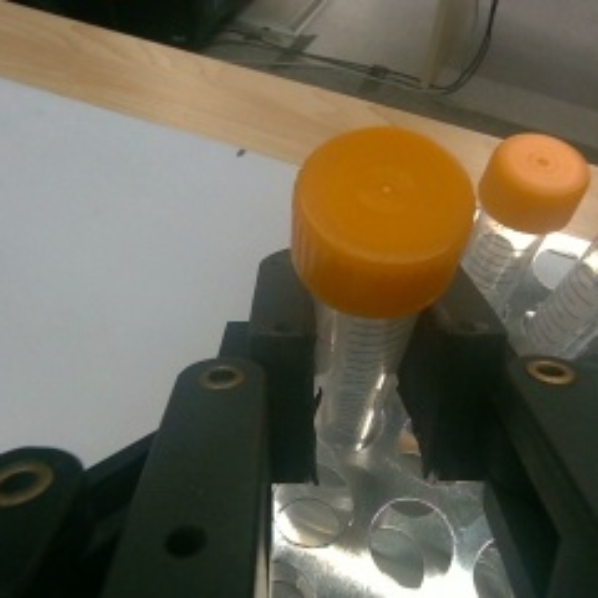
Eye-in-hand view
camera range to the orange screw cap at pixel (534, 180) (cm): 11
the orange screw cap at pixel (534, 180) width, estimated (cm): 2
